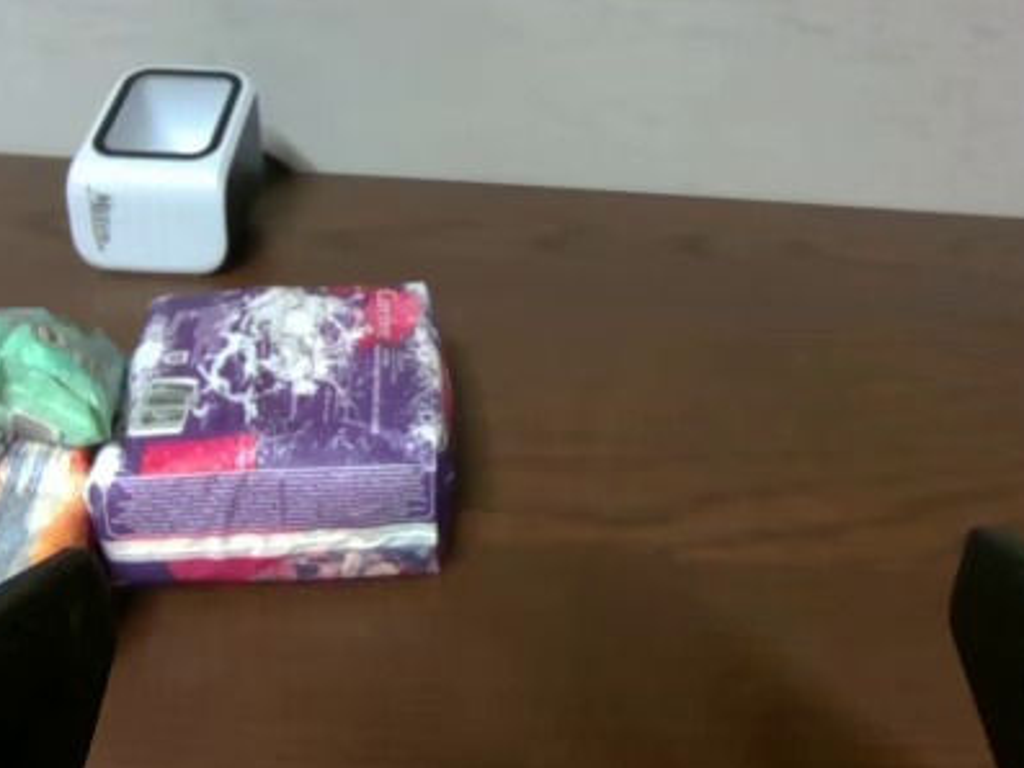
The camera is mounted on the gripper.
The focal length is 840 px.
After a top-bottom mirror of this image, would the purple snack pack at (269,480) sit in the right or left half? -> Left
If the true camera distance of the purple snack pack at (269,480) were mistakenly recorded as the distance of the white barcode scanner at (166,166), would the recorded value for the white barcode scanner at (166,166) be too high or too low? -> Too low
A graduated filter darkens the photo progressively toward its top edge. Which of the white barcode scanner at (166,166) or the purple snack pack at (269,480) gets darkened more? -> The white barcode scanner
If the purple snack pack at (269,480) is the target, which direction of camera turn would correct the aim, left or right? -> Left
Moving straight at a fixed speed, which of the white barcode scanner at (166,166) or the purple snack pack at (269,480) would take the camera more seconds to touch? -> The white barcode scanner
